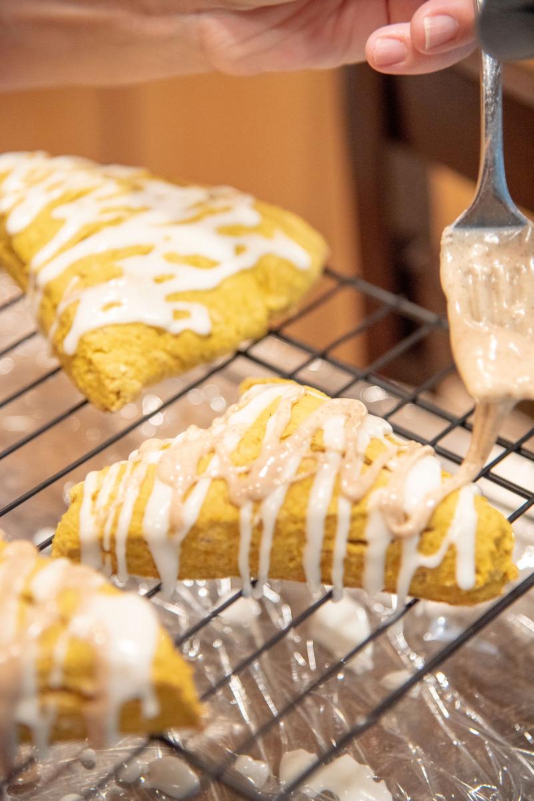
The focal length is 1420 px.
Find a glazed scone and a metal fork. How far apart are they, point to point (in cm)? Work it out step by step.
Glazed scone: at (289, 507), depth ≈ 34.2 cm
Metal fork: at (492, 160), depth ≈ 38.1 cm
Offset in the image plane ≈ 10.5 cm
Depth offset = 38.1 - 34.2 = 3.9 cm
Total distance = sqrt(offset in the image plane^2 + depth offset^2) = sqrt(10.5^2 + 3.9^2) = 11.2 cm
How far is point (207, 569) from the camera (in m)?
0.354
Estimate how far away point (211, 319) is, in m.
0.425
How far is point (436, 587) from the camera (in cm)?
34.4
